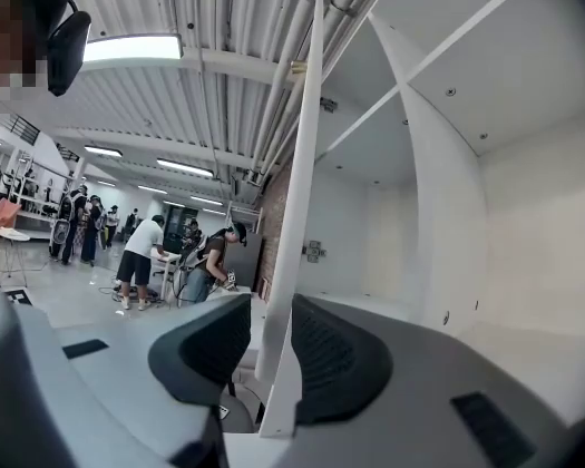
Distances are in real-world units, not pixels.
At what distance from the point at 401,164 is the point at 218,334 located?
1.405 ft

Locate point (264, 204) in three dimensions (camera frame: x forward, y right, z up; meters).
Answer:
(3.132, -0.526, 0.560)

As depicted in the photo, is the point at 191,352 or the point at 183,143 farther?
the point at 183,143

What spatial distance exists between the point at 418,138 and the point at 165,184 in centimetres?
473.7

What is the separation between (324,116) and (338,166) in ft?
0.590

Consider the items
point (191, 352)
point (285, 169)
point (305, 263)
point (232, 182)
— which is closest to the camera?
point (191, 352)

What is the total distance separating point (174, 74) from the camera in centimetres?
108.0

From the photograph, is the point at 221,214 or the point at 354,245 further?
the point at 221,214

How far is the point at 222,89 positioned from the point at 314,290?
2138mm

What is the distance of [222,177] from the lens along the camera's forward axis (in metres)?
3.443

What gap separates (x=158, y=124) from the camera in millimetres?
1925

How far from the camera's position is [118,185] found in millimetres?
3017

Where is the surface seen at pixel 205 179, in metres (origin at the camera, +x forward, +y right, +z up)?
(3.423, -1.981, 1.226)

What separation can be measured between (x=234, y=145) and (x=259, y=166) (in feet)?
2.083

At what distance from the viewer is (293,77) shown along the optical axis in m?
0.992

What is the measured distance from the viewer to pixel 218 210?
383.2 centimetres

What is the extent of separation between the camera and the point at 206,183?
3429 mm

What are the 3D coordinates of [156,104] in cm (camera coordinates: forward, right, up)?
(148.8, -184.9, 178.2)

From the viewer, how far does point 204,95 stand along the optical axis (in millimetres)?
1354

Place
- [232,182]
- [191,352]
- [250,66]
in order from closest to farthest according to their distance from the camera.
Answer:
[191,352] < [250,66] < [232,182]

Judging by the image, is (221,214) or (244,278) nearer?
(244,278)

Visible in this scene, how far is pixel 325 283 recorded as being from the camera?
15.57 inches

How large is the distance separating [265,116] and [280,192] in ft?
3.376
